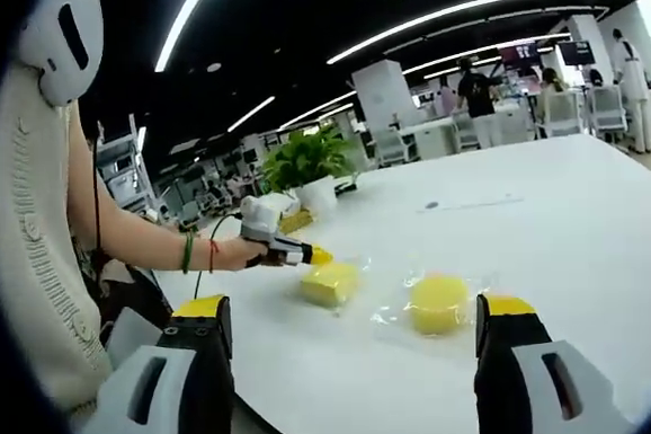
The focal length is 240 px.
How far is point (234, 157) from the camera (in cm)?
507.4
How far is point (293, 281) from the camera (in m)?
0.488
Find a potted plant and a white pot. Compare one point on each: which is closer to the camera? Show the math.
Potted plant: at (304, 165), depth ≈ 78.6 cm
White pot: at (318, 197), depth ≈ 86.9 cm
Depths: 78.6 < 86.9
Answer: potted plant
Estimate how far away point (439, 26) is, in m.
3.980
